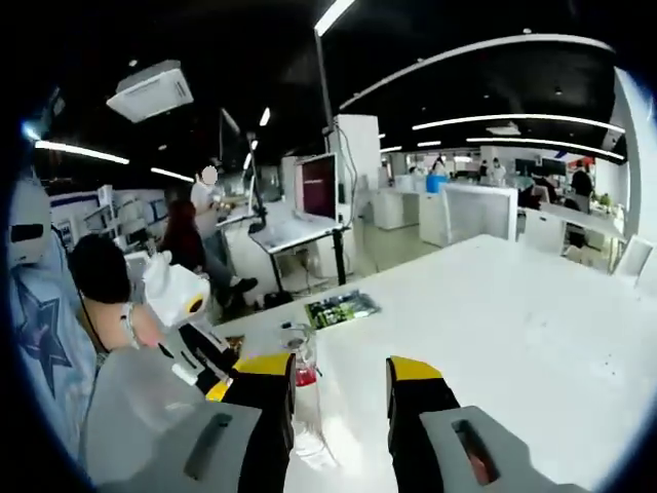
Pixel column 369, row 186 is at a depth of 416.8 cm.
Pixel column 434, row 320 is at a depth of 41.0 cm.
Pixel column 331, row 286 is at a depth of 206.3 cm.
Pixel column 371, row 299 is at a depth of 52.1 cm.
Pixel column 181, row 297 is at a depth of 17.8 cm.
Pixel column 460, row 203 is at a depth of 103.4 cm.
